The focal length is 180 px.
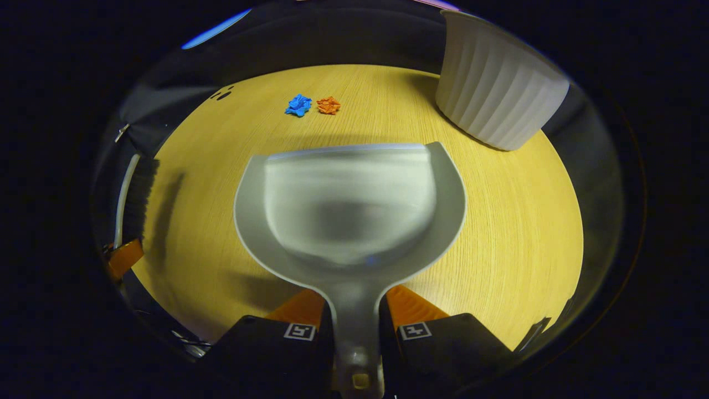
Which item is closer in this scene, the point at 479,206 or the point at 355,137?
the point at 479,206

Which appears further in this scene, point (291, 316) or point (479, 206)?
point (479, 206)

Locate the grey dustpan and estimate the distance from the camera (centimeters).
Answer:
(349, 204), 17.0 centimeters

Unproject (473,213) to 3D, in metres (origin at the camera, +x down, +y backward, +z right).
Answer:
(0.012, -0.165, 0.132)

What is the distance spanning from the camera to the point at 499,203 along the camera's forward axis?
0.168 meters

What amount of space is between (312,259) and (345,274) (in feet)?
0.112

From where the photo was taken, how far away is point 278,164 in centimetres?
18.5

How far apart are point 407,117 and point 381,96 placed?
76mm

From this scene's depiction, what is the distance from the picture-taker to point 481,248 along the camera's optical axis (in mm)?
148

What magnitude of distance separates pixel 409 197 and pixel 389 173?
3.4cm

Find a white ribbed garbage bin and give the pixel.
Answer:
(496, 95)

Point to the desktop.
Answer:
(525, 221)

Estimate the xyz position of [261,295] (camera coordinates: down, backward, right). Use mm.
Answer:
(102, -135, -93)

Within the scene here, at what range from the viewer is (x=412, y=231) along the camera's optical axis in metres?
0.155

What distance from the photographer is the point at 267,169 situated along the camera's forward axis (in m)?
0.185

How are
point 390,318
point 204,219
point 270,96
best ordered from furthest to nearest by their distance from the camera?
1. point 270,96
2. point 204,219
3. point 390,318

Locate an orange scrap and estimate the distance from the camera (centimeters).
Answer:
[329,104], 22.3 centimeters

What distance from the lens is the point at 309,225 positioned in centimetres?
16.5

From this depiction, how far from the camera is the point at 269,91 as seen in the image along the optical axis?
0.288 metres

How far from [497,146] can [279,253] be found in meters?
0.327

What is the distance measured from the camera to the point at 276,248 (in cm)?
14.5

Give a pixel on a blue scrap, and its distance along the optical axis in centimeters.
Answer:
(298, 104), 22.3 centimeters
